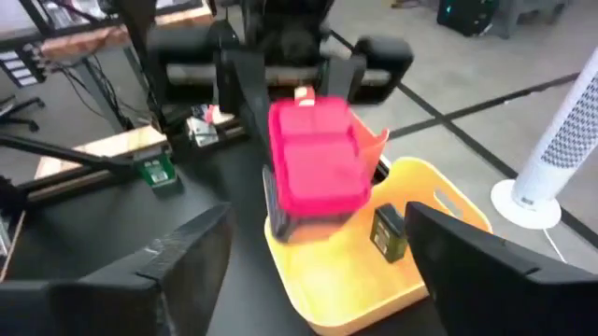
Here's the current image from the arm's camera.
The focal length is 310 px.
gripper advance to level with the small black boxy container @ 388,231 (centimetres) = 29.3
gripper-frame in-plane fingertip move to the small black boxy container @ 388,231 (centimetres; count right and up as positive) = [12.5, -19.6]
